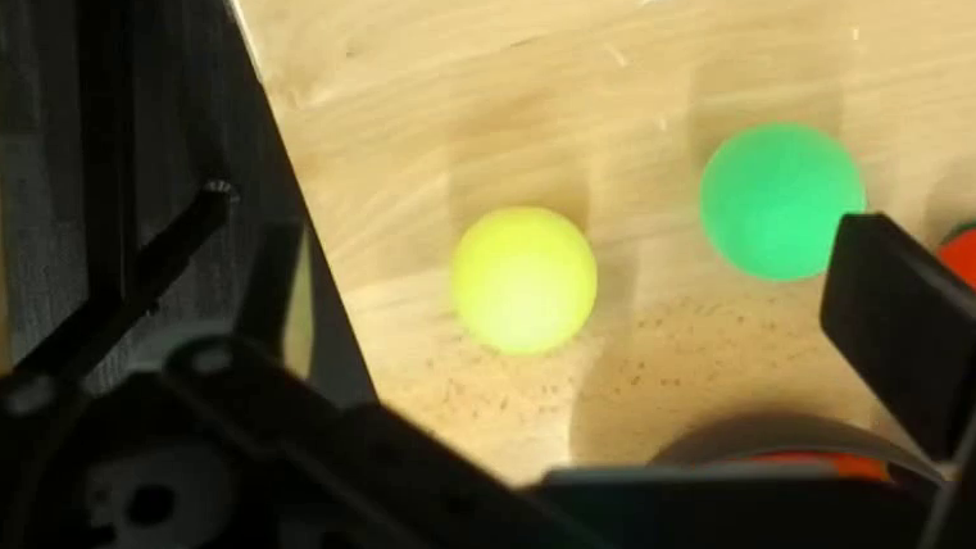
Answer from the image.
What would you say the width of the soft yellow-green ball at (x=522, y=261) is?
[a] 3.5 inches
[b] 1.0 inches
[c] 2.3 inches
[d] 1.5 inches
[c] 2.3 inches
